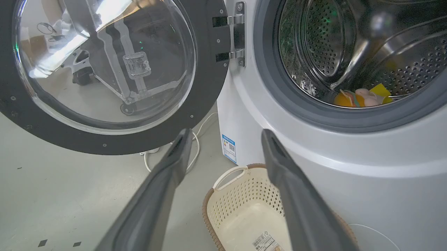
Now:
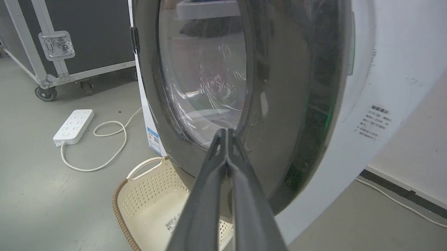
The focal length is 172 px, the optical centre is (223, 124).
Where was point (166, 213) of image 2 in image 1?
[251, 229]
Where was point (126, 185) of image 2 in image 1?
[213, 195]
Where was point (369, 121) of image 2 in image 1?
out of view
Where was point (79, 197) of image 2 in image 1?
hidden
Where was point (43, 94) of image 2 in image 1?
[126, 110]
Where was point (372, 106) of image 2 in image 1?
out of view
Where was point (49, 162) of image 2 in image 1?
[135, 169]
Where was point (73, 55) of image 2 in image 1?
[150, 72]
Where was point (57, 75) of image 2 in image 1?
[137, 91]
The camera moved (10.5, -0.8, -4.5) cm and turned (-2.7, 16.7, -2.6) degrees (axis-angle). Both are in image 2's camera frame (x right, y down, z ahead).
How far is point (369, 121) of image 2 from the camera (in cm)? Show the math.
In image 1: out of view, so can't triangulate
Estimated depth ~ 23.0 cm
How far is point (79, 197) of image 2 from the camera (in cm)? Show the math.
In image 1: hidden, so can't triangulate
Estimated depth ~ 55.3 cm
